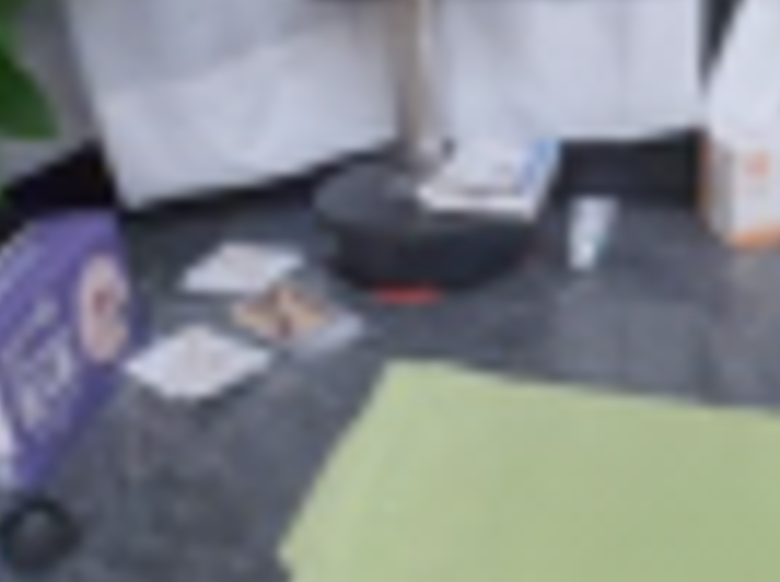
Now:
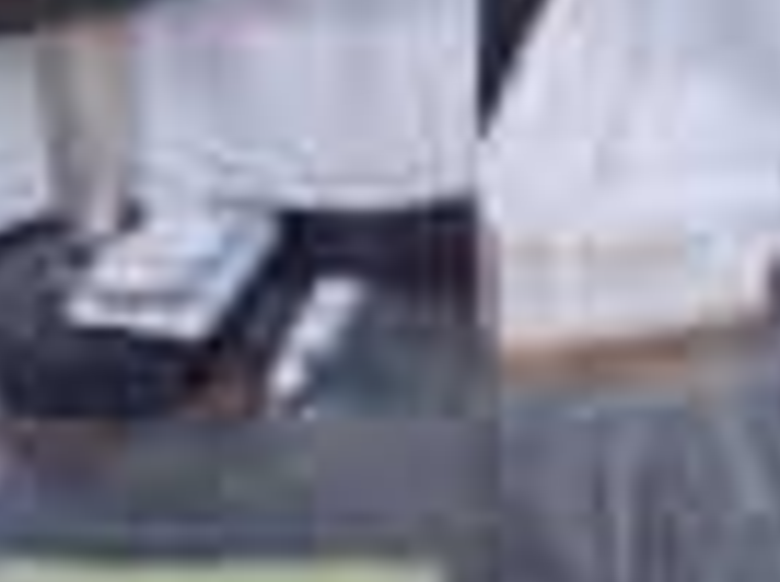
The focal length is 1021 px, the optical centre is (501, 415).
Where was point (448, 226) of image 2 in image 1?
[679, 154]
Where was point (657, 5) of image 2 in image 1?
out of view
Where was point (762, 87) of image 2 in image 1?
out of view
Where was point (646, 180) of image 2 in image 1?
out of view
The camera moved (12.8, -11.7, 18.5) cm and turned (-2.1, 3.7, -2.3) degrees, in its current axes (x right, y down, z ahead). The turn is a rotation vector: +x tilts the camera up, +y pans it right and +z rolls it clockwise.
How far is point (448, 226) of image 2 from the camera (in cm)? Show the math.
Same point in image 1: (679, 154)
Lens distortion: too large to triangulate
Depth by eye ≈ 58.6 cm
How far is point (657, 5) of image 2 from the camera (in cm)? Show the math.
Same point in image 1: out of view, so can't triangulate
Depth by eye ≈ 53.8 cm
